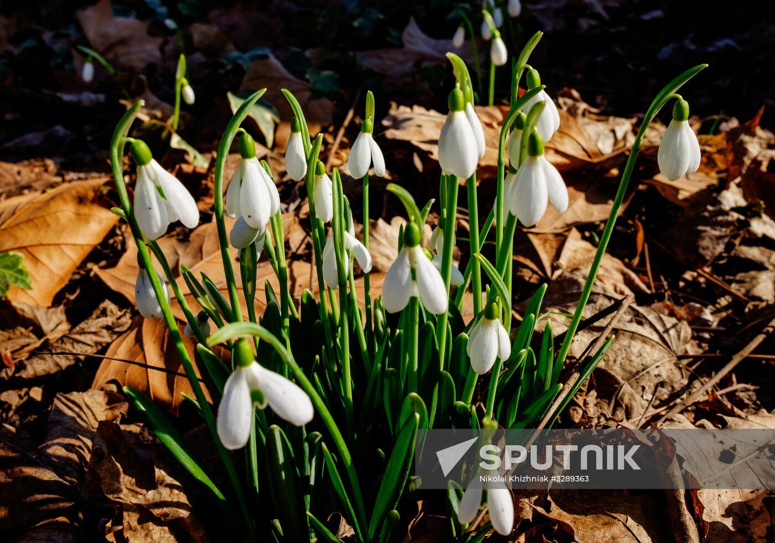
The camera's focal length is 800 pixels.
1. How long is the white flower petal seen at (x=234, y=411) in meters?
Approximately 0.019 m
2. Find the depth of the green stem seen at (x=618, y=204). [meters]
Approximately 0.236 m
3. What distance is there between the green stem seen at (x=618, y=204) and the flower stem seen at (x=447, y=257) in meters?
Approximately 0.055 m
4. Looking at the picture, what's the actual width of the white snowdrop flower seen at (x=257, y=395) in meters?
Approximately 0.023 m
5. From this photo, how wide is the flower stem seen at (x=447, y=257) in meters?
Approximately 0.003 m
6. Say how far the white flower petal seen at (x=234, y=411) is from the white snowdrop flower seen at (x=257, y=395). [meters]
Approximately 0.007 m
